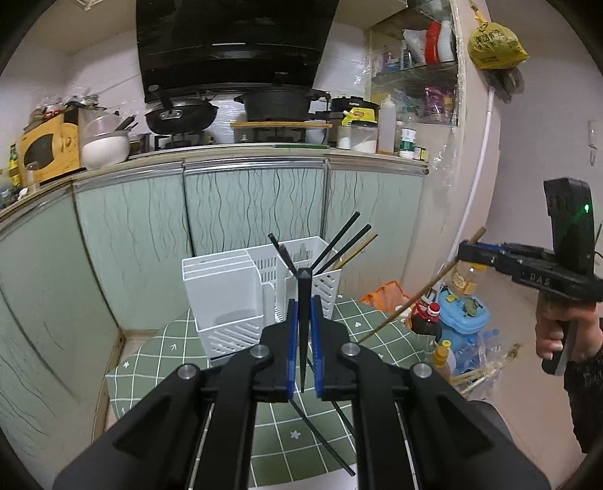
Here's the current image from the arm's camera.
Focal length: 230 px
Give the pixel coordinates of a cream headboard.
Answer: No cream headboard in view, so I can't say.
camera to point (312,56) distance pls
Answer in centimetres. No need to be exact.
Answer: 82 cm
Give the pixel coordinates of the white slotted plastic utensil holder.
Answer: (226,294)
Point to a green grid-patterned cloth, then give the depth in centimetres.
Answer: (151,362), 33 cm
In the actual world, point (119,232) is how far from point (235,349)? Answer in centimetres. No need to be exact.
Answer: 62 cm
